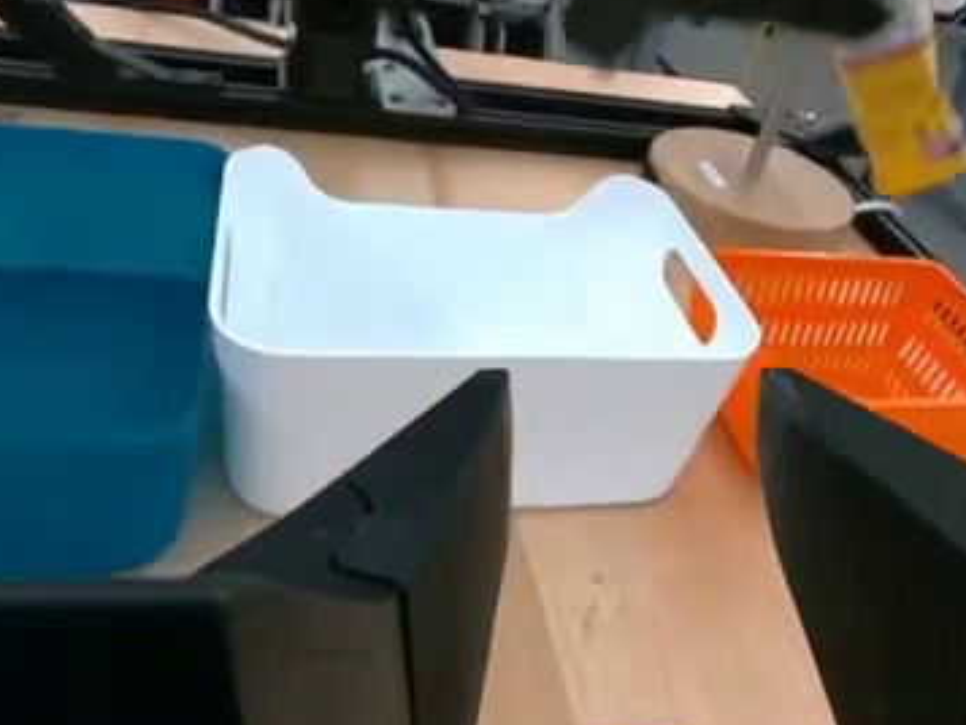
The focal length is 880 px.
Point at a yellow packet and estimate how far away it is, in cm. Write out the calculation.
Position in the image: (902, 109)
Edge pixels: (847, 90), (938, 64)
Apparent span = √((938 − 847)² + (90 − 64)²) = 95 px
True span ≈ 3.1 cm
Distance = focal length × true span / apparent span = 880 × 3.1 / 95 = 28.7 cm
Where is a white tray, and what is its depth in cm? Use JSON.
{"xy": [377, 298], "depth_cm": 41.4}
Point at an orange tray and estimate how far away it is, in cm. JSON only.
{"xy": [878, 325], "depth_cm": 47.2}
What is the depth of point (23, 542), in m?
0.253
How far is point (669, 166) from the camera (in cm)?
55.9
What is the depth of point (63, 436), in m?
0.237
